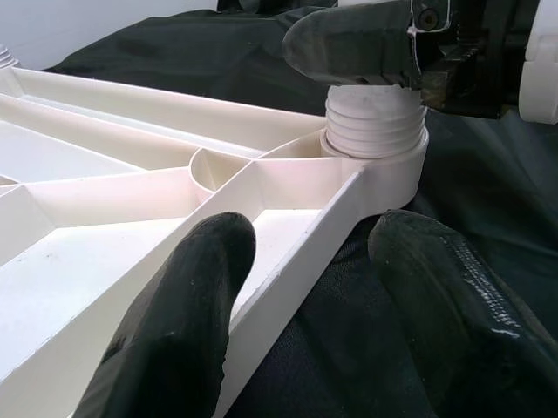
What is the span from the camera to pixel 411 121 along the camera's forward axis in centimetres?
15.8

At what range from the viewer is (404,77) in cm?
12.5

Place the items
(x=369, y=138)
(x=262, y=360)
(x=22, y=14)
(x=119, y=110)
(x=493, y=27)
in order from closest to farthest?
(x=493, y=27)
(x=262, y=360)
(x=369, y=138)
(x=119, y=110)
(x=22, y=14)

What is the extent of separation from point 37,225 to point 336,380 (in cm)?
18.5

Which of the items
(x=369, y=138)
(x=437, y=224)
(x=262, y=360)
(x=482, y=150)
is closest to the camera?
(x=437, y=224)

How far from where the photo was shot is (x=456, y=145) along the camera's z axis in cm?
22.4

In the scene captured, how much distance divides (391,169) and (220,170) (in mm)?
88

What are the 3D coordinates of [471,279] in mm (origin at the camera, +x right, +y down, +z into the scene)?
(33, 12, 64)

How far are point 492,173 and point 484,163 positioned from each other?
1.0 centimetres

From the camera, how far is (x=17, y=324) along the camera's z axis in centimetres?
16.0

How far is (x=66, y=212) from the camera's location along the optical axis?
0.21 meters

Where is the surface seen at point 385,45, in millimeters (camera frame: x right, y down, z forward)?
(34, -56, 121)

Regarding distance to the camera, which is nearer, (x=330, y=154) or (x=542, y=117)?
(x=542, y=117)

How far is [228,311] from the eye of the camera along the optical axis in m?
0.08

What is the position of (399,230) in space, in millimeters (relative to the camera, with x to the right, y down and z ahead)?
(27, 4, 84)

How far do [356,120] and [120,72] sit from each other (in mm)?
347

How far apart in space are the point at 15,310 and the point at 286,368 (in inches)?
5.11

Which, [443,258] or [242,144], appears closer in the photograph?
[443,258]

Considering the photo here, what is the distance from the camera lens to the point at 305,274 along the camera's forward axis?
144 millimetres

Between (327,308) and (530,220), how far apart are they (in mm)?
108

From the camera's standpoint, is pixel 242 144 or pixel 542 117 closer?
pixel 542 117

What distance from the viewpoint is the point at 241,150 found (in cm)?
22.9

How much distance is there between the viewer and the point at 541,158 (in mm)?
204
